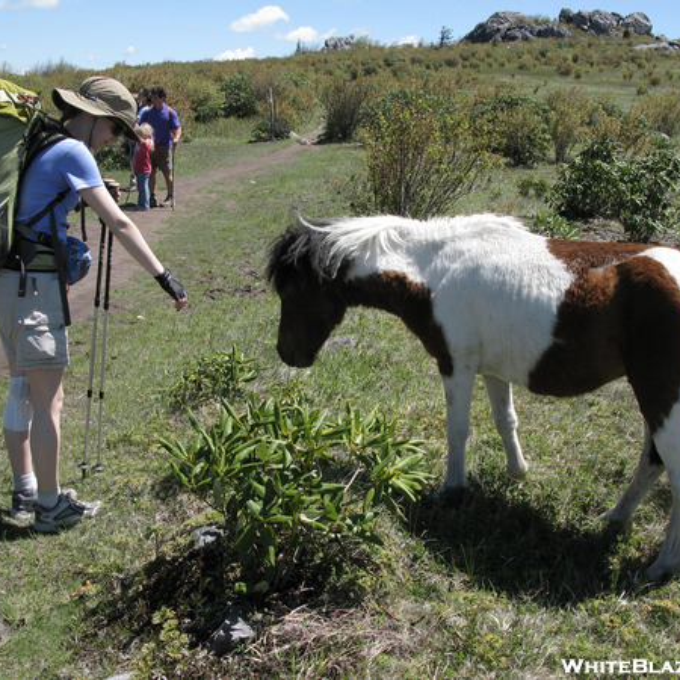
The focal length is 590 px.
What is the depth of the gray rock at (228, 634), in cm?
241.6
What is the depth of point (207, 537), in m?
2.982
